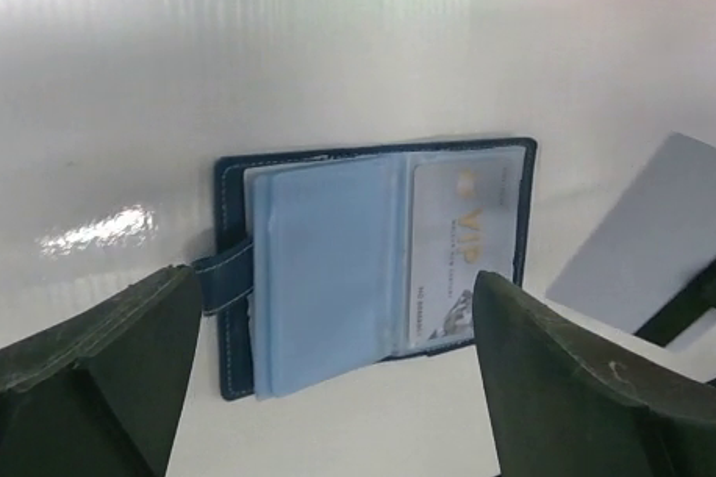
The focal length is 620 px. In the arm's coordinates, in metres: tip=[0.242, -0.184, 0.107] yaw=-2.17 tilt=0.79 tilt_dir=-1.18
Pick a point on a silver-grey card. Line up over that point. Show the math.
Silver-grey card: pixel (674, 229)
Where the gripper would land: (205, 190)
Offset right in the picture ~ 0.119 m
Offset up in the picture ~ -0.001 m
Picture right, in the arm's axes = (cos(yaw), sin(yaw)) = (cos(-2.17), sin(-2.17)) = (-0.564, -0.826)
Picture up, in the arm's axes = (-sin(yaw), cos(yaw)) = (0.826, -0.564)
Move = offset right * picture right + offset up * picture up = 0.119 * (-0.564, -0.826) + (-0.001) * (0.826, -0.564) = (-0.068, -0.098) m
Goal = tip + move = (0.242, -0.184) + (-0.068, -0.098) = (0.174, -0.282) m
Distance to move = sqrt((-0.068)**2 + (-0.098)**2) = 0.119 m
Lined up before moving (within 0.02 m)? 0.119 >= 0.02, so no
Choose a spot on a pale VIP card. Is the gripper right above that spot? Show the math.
Pale VIP card: pixel (463, 243)
Where the gripper would land: (205, 190)
Offset right in the picture ~ 0.120 m
Offset up in the picture ~ -0.036 m
Picture right, in the arm's axes = (cos(yaw), sin(yaw)) = (cos(-2.17), sin(-2.17)) = (-0.564, -0.826)
Picture up, in the arm's axes = (-sin(yaw), cos(yaw)) = (0.826, -0.564)
Move = offset right * picture right + offset up * picture up = 0.120 * (-0.564, -0.826) + (-0.036) * (0.826, -0.564) = (-0.097, -0.079) m
Goal = tip + move = (0.242, -0.184) + (-0.097, -0.079) = (0.145, -0.263) m
Distance to move = sqrt((-0.097)**2 + (-0.079)**2) = 0.125 m
Lined up (within 0.02 m)? 0.125 >= 0.02, so no
